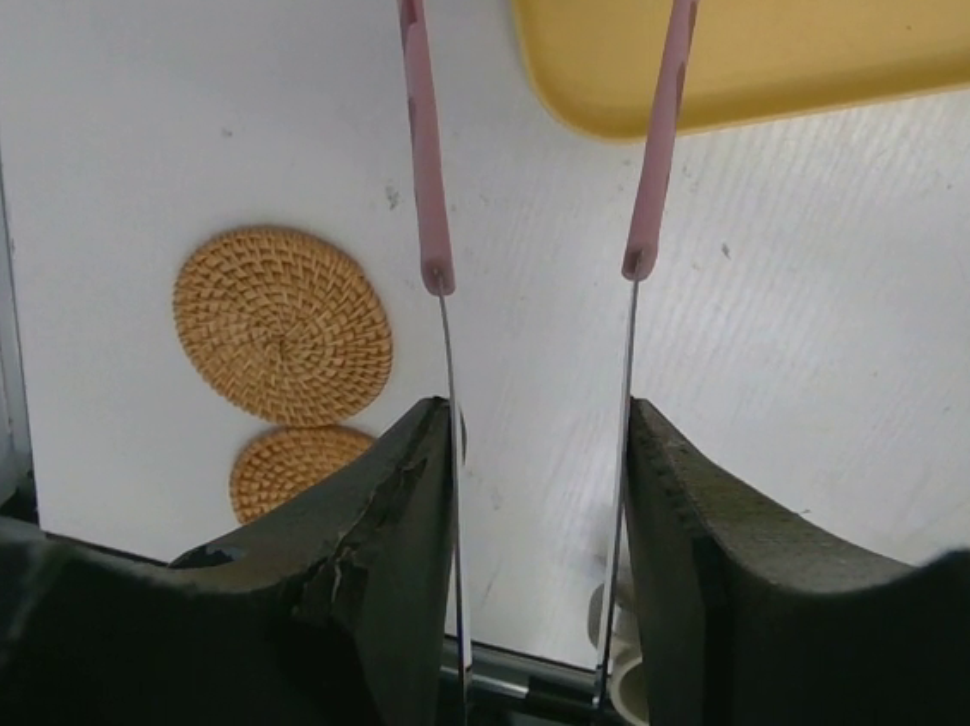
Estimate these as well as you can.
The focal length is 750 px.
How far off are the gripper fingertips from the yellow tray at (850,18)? 7.3 in, roughly.
